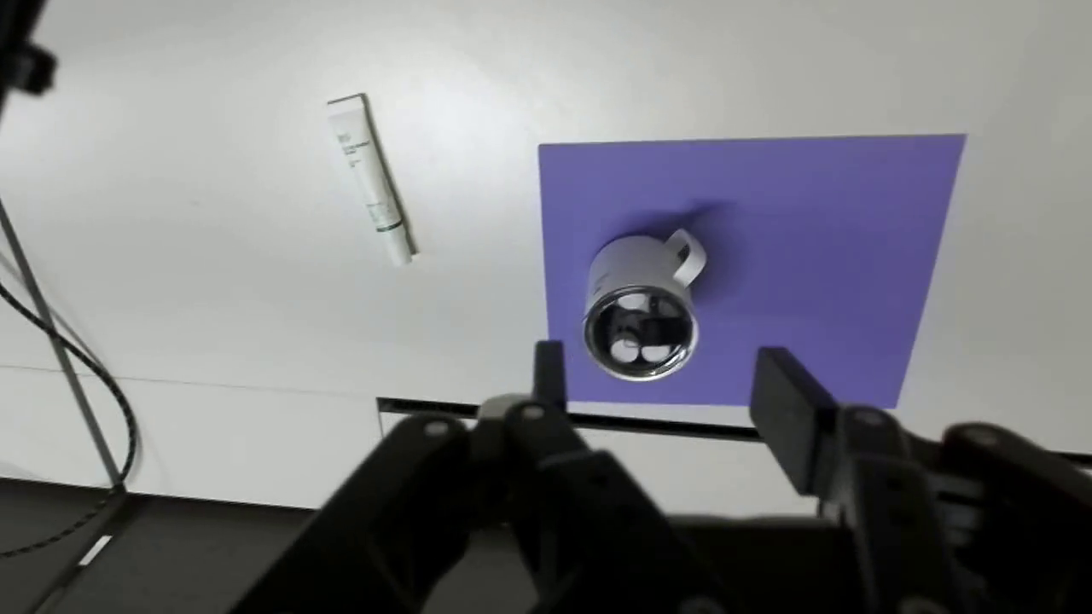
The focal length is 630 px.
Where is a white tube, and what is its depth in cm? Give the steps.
Location: (346, 112)
Edges: (342, 99), (396, 264)
Span in pixels = √((396 − 342)² + (264 − 99)²) = 174 px
Actual span ≈ 14.1 cm
Distance from the camera = focal length × actual span ÷ span in pixels = 630 × 14.1 ÷ 174 = 51.1 cm
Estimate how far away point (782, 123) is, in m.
0.478
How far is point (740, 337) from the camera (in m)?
0.573
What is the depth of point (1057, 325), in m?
0.539
